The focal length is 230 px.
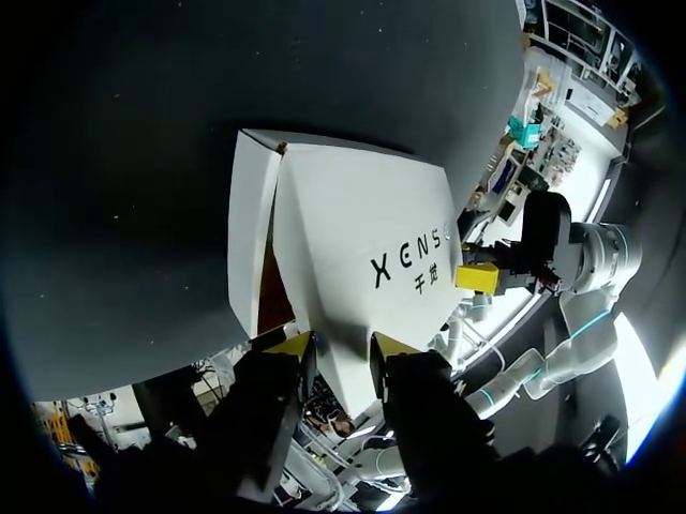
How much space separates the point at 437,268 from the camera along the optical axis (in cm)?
21.0

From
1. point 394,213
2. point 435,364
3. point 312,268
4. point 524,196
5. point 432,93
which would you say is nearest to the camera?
point 435,364

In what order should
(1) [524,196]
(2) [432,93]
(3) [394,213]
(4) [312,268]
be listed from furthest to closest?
(1) [524,196] > (2) [432,93] > (3) [394,213] > (4) [312,268]

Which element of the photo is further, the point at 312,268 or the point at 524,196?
the point at 524,196

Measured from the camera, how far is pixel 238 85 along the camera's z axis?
7.8 cm

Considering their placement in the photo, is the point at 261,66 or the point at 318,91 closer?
the point at 261,66

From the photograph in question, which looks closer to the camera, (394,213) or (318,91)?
(318,91)

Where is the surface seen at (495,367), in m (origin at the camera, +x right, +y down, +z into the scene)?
(3.345, 2.578, 3.713)

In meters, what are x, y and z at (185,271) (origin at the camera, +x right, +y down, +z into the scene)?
(-0.105, 0.013, 0.123)

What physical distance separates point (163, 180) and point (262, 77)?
0.071 metres

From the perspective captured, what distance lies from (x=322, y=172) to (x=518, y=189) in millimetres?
4678

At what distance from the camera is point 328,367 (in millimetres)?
116

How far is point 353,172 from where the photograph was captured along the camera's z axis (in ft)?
0.384

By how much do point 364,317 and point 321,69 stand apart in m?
0.147

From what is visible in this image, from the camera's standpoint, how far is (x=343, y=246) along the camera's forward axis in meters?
0.119

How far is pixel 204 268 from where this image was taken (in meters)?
0.133

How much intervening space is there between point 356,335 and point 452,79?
0.898 ft

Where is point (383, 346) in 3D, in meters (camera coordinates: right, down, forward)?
(0.018, 0.043, 0.096)

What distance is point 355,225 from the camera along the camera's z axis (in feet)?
0.400

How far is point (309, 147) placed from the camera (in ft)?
0.308

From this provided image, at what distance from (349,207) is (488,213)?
1.773 metres

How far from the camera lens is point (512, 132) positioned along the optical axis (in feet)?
3.599

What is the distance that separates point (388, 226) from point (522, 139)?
168.1cm
